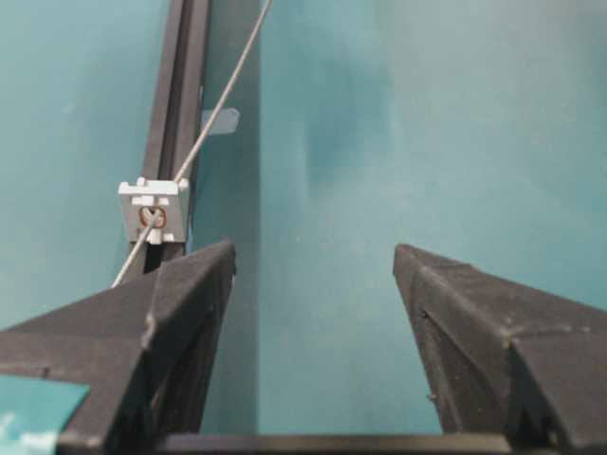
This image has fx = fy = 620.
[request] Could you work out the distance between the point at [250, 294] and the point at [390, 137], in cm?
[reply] around 11.9cm
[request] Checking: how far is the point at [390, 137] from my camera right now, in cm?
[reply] around 31.7cm
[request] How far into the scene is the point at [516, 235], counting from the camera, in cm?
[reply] around 28.4cm
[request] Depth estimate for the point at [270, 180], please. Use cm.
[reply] around 29.2cm
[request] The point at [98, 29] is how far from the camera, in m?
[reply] around 0.350m
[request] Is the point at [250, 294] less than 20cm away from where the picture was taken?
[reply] no
